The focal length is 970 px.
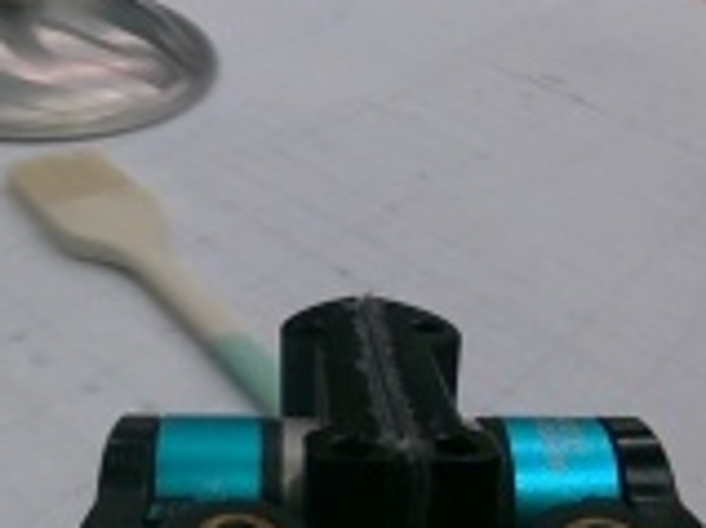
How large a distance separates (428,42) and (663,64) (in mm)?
113

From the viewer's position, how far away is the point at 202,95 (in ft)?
1.166

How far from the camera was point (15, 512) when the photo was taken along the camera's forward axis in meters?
0.187

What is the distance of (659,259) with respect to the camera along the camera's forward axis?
31.5 centimetres

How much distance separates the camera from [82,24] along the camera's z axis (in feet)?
1.227

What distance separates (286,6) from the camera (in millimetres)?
445

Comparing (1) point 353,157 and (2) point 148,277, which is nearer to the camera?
(2) point 148,277

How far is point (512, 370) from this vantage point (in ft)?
0.839

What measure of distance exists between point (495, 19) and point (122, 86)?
8.11 inches

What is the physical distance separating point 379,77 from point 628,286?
146 millimetres

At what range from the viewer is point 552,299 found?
0.287 metres

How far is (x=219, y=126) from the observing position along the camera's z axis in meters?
0.340

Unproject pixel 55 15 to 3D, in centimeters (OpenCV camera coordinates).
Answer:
(-11.5, -9.6, 37.1)

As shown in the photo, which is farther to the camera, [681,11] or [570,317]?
[681,11]

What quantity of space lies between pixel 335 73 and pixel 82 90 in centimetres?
10.6

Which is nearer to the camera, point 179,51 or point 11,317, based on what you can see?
point 11,317

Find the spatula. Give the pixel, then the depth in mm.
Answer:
[91, 206], 276 mm

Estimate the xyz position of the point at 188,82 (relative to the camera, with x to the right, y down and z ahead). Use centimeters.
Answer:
(-6.2, -6.7, 36.1)
